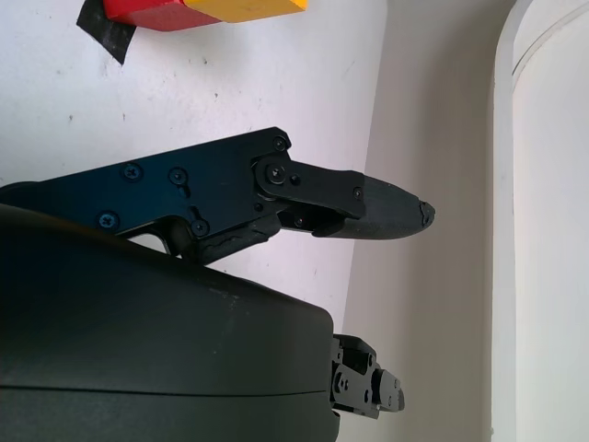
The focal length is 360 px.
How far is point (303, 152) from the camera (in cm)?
42.5
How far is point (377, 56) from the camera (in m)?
0.757
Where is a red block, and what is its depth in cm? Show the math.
Location: (152, 14)
Edges: (107, 15), (207, 15)
Size in pixels = 207 − 107 = 100 px
True size ≈ 5.1 cm
Distance from the camera = focal length × true size ÷ size in pixels = 360 × 5.1 ÷ 100 = 18.4 cm
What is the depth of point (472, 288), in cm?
63.3
